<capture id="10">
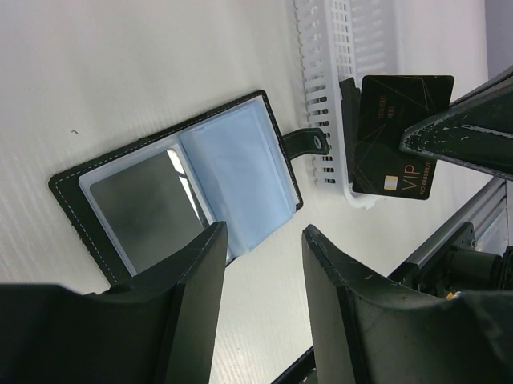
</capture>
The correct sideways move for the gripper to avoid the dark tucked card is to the left.
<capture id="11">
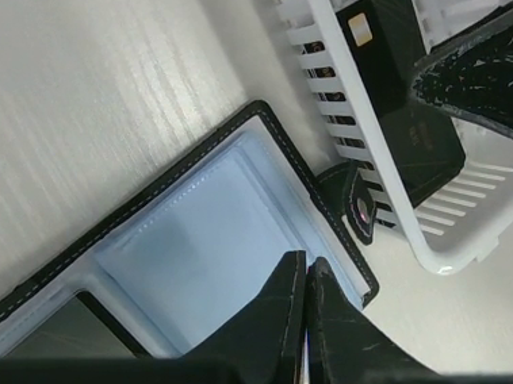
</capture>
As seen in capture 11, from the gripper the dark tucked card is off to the right.
